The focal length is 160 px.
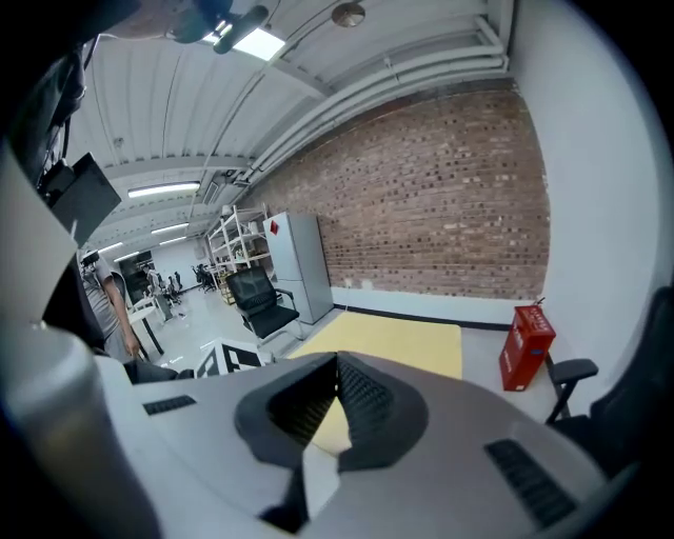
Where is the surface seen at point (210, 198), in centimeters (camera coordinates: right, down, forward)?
(-271.2, -151.9, 263.5)

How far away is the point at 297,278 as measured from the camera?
189.2cm

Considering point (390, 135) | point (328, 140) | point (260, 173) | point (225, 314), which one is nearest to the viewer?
point (390, 135)

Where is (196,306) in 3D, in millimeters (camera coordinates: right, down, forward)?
(-3855, 965, 3399)

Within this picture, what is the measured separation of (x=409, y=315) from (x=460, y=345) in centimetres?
142.6

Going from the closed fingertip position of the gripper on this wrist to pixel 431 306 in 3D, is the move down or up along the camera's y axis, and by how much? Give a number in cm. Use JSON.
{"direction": "down", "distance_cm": 34.5}

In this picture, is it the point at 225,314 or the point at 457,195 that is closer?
the point at 457,195

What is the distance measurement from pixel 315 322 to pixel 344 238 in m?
1.18

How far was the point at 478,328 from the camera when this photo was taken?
1.33 m

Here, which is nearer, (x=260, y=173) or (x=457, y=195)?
(x=457, y=195)

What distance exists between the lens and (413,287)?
1.68m

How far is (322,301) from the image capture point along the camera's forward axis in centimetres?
219.4

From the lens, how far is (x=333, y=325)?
783 millimetres

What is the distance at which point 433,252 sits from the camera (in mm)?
1454

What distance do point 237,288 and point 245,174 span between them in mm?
1931

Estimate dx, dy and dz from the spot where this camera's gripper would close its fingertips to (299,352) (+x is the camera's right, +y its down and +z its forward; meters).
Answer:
(-0.162, 0.287, 0.511)

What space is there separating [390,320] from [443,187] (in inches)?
51.58

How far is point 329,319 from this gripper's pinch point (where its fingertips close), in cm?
210.6

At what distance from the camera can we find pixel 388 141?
4.337 ft

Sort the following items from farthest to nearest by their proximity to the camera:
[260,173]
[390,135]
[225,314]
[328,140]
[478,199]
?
[225,314] → [260,173] → [328,140] → [390,135] → [478,199]

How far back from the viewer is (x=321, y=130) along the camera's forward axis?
151.6 centimetres

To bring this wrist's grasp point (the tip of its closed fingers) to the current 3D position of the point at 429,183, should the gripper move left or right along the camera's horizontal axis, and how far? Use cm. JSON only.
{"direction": "right", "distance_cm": 83.8}

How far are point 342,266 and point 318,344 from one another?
1.54m

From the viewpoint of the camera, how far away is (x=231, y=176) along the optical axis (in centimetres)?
240.8

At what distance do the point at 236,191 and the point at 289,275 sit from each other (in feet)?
8.78

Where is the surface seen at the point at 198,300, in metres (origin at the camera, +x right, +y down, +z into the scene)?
(-4.278, 0.895, 3.878)

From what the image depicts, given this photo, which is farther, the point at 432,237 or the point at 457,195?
the point at 432,237
